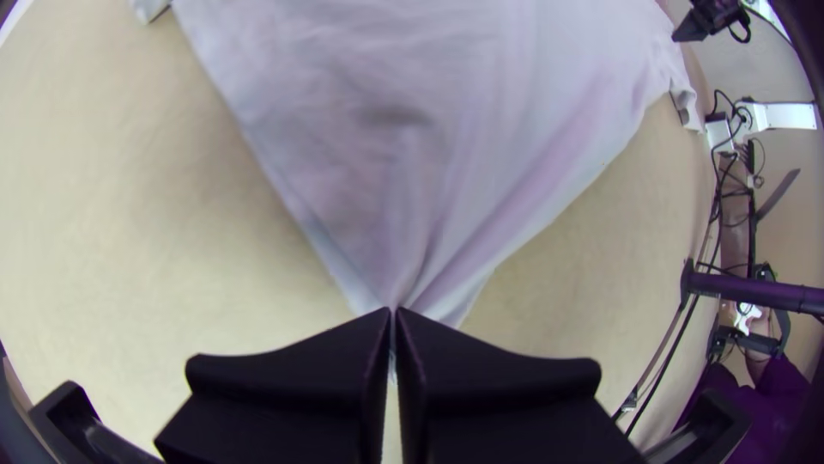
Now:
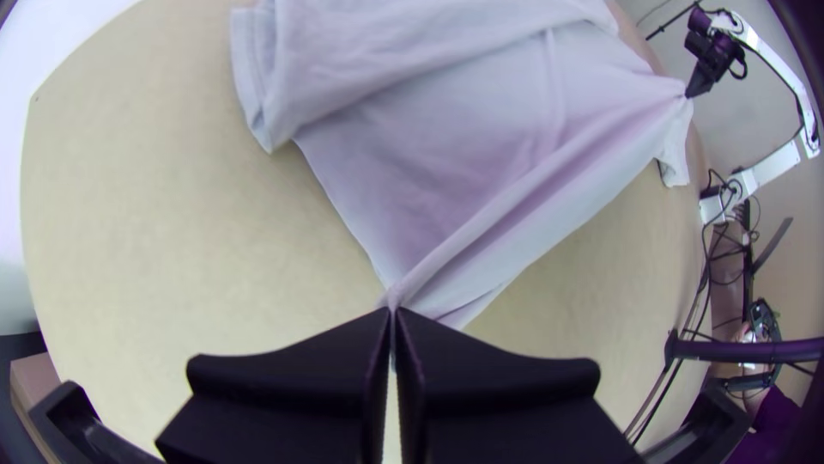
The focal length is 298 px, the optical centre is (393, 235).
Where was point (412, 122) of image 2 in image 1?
out of view
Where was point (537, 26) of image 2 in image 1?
out of view
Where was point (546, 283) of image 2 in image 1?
[530, 159]
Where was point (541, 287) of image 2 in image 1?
[522, 162]
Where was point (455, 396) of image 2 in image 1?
on the gripper
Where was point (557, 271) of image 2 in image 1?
[545, 144]
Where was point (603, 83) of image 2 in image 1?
out of view
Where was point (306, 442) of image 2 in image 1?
on the gripper
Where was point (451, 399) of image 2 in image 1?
on the gripper
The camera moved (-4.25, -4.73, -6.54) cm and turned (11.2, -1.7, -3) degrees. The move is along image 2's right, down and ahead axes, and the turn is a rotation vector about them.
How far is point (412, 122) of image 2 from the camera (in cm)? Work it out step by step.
In image 1: out of view, so can't triangulate
Estimated depth ~ 20.1 cm
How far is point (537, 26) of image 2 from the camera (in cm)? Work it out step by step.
In image 1: out of view, so can't triangulate
Estimated depth ~ 25.8 cm
